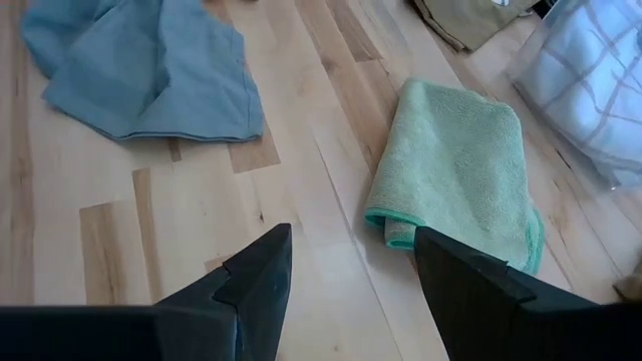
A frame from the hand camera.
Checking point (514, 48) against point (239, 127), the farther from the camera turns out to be point (514, 48).
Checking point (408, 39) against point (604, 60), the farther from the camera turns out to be point (408, 39).
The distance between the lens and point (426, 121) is 13 inches.
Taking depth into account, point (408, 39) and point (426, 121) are 7 inches apart.
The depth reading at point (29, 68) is 12 inches.
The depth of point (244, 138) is 13 inches.
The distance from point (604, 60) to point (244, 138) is 16 inches.
